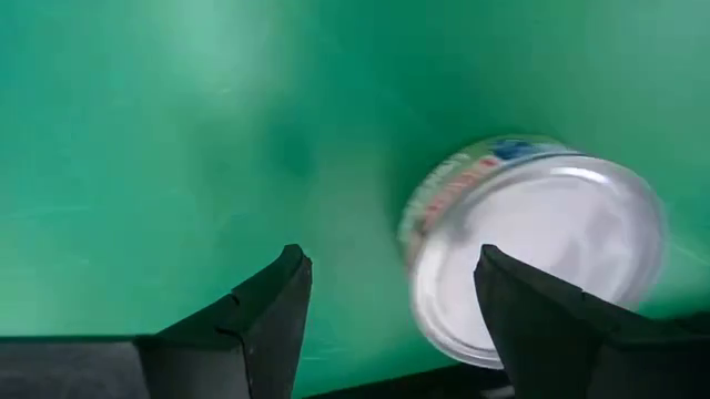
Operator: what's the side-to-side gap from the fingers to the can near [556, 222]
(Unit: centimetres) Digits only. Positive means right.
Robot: +5
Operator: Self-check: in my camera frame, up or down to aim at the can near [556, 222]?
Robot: up
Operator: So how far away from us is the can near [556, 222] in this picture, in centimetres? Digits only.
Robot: 11
